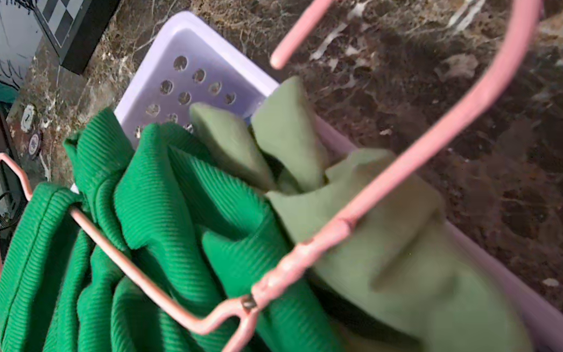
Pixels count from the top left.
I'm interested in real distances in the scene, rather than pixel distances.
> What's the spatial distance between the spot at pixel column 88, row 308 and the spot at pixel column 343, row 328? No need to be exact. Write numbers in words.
three inches
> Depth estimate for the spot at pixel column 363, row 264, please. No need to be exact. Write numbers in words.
four inches
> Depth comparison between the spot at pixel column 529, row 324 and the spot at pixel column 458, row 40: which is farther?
the spot at pixel column 458, row 40
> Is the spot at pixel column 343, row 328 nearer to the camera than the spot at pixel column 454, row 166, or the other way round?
the spot at pixel column 343, row 328
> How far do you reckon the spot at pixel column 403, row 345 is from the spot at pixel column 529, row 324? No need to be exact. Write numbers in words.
one inch
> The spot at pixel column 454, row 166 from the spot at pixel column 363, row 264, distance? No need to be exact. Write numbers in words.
five inches
